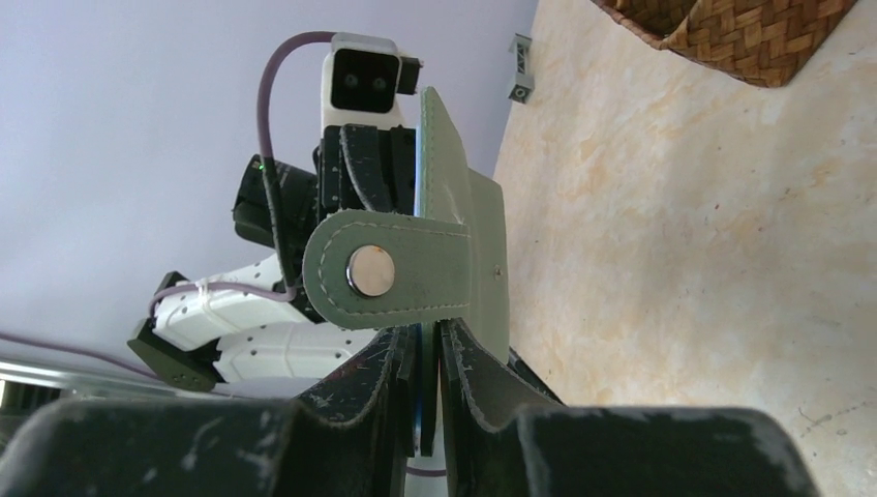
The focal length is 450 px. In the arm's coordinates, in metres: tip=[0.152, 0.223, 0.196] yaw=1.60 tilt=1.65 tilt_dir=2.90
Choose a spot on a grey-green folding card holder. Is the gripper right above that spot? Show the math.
Grey-green folding card holder: pixel (443, 243)
Where the gripper would land: (867, 419)
Gap right in the image ≈ 0.034 m, after correcting for the viewing angle (in raw pixels, the point is left of the landing spot)
Gap up in the image ≈ -0.010 m, after correcting for the viewing angle (in raw pixels, the point is above the landing spot)
Image right, in the arm's axes = (cos(yaw), sin(yaw)) = (cos(1.60), sin(1.60)) = (-0.029, 1.000)
Image up, in the arm's axes = (-sin(yaw), cos(yaw)) = (-1.000, -0.029)
Move = gap right × image right + gap up × image up = 0.034 × (-0.029, 1.000) + (-0.010) × (-1.000, -0.029) = (0.009, 0.034) m
Target = tip + move = (0.152, 0.223) + (0.009, 0.034) = (0.161, 0.257) m
Length of the move = √(0.009² + 0.034²) = 0.035 m
Lined up (within 0.02 m)? 0.035 ≥ 0.02, so no
